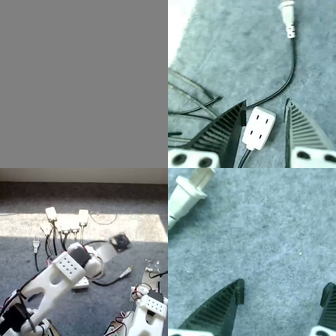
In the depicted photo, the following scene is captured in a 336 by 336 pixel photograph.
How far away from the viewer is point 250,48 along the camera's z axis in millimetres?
200

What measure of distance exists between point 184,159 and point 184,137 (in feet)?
0.576

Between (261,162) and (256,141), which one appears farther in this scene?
(261,162)

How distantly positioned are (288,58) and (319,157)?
5.48 inches

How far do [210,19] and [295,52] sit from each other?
11.5 centimetres

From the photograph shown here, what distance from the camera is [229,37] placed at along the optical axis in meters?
0.203

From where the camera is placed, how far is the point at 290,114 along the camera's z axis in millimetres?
109

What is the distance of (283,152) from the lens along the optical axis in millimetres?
211

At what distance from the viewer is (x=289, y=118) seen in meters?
0.105

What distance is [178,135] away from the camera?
231 mm

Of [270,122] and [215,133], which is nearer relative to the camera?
[215,133]

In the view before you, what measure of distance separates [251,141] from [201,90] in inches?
3.74

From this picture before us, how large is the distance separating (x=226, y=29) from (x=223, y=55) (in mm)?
33

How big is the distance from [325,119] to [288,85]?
6.3 centimetres

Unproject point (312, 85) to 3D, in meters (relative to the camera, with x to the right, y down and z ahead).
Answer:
(0.075, 0.002, 0.194)

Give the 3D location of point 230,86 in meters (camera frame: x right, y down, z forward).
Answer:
(-0.028, 0.003, 0.210)

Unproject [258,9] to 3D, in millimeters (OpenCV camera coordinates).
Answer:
(8, -91, 192)

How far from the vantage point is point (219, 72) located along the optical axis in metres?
0.210

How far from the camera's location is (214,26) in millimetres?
204

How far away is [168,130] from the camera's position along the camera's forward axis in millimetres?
233

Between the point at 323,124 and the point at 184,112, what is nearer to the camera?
the point at 323,124

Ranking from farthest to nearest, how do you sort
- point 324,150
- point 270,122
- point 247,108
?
1. point 247,108
2. point 270,122
3. point 324,150

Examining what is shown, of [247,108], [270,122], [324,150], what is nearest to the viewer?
[324,150]
